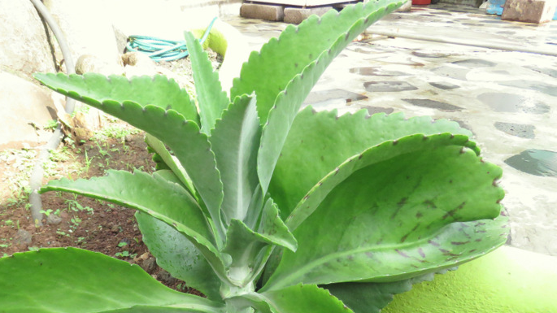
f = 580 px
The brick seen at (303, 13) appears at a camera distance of 364 cm.
